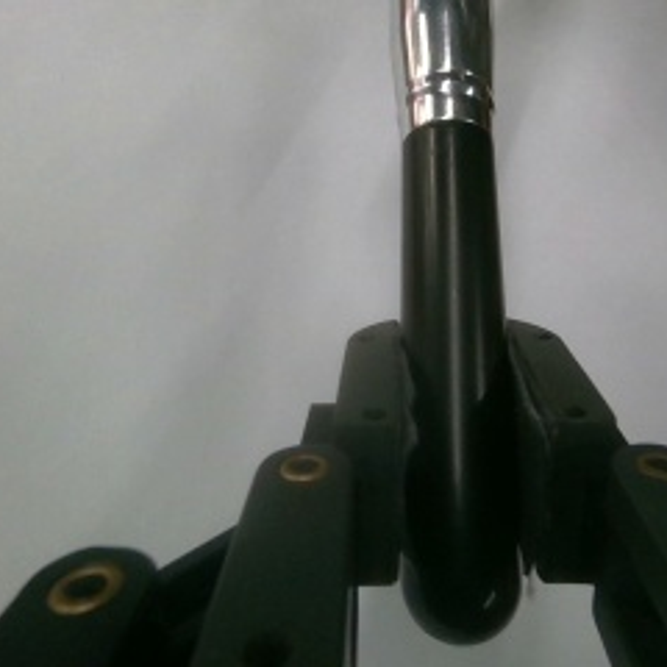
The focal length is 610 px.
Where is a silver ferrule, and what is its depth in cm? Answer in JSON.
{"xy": [443, 48], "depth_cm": 10.5}
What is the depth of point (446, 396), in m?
0.09
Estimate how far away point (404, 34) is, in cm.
11.4
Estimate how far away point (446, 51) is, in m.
0.10
